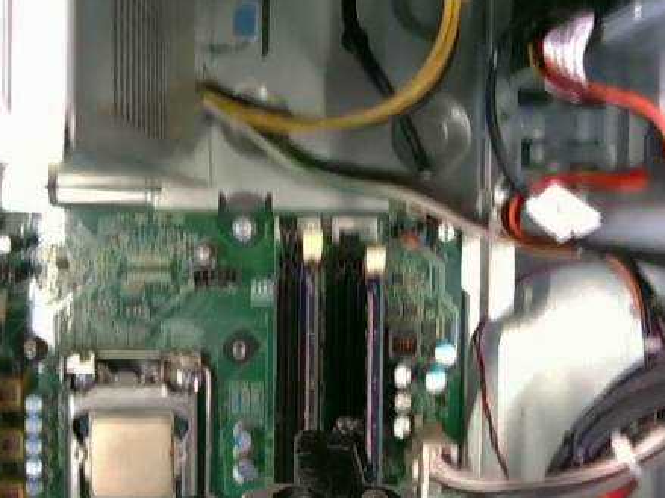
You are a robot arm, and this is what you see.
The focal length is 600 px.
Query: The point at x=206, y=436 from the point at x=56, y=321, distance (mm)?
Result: Best guess: 68 mm.
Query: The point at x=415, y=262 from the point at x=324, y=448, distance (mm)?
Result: Best guess: 100 mm.
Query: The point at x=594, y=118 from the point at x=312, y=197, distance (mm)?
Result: Best guess: 109 mm.
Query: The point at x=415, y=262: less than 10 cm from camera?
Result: no
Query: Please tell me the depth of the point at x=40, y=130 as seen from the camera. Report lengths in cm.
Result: Depth: 7 cm.
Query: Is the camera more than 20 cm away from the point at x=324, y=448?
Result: no
